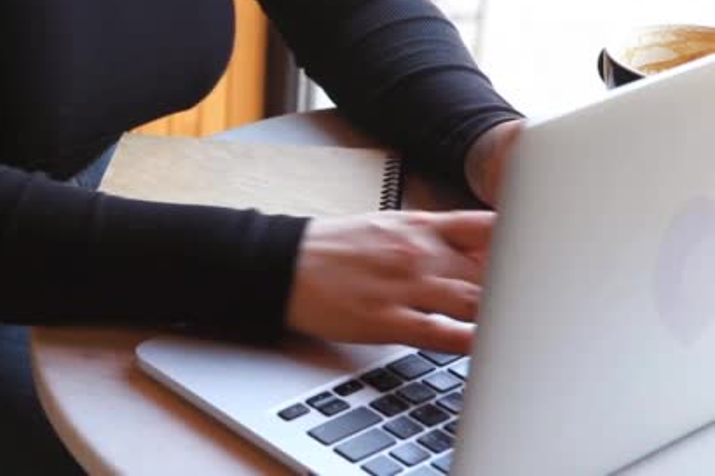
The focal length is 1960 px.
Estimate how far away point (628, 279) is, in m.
0.968
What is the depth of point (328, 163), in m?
1.362
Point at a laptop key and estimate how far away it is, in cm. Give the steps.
Location: (344, 426)
Opposite edges: (313, 436), (377, 414)
Size in the image = √((377 − 313)² + (436 − 414)²) = 68 px
Actual size ≈ 3.7 cm
Depth = focal length × actual size ÷ size in the image = 1960 × 3.7 ÷ 68 = 106.6 cm
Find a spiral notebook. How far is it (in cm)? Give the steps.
Location: (257, 176)
Opposite edges: (110, 166), (400, 183)
Size in the image = √((400 − 110)² + (183 − 166)²) = 290 px
Actual size ≈ 19.8 cm
Depth = focal length × actual size ÷ size in the image = 1960 × 19.8 ÷ 290 = 133.8 cm
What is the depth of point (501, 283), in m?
0.925
